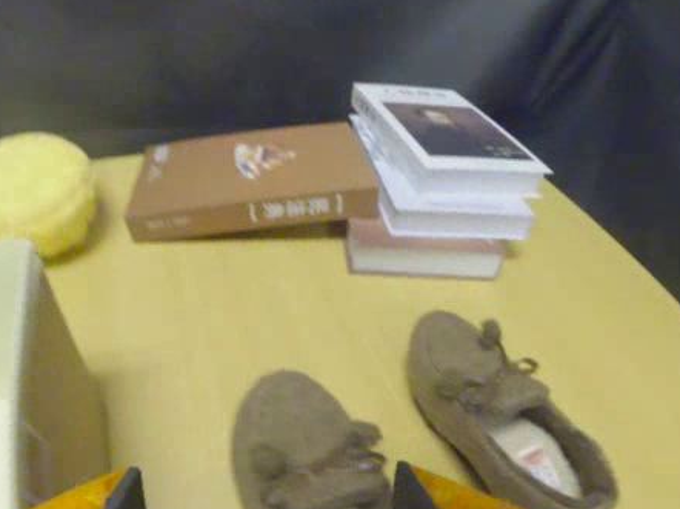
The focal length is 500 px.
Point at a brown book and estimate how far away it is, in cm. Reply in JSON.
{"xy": [256, 177], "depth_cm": 54.1}
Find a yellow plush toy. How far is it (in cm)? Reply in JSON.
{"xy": [23, 192], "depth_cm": 44.5}
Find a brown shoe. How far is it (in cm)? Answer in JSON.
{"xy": [537, 462], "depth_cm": 27.7}
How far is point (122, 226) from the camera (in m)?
0.553
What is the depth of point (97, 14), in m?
0.655
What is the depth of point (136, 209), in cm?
51.5
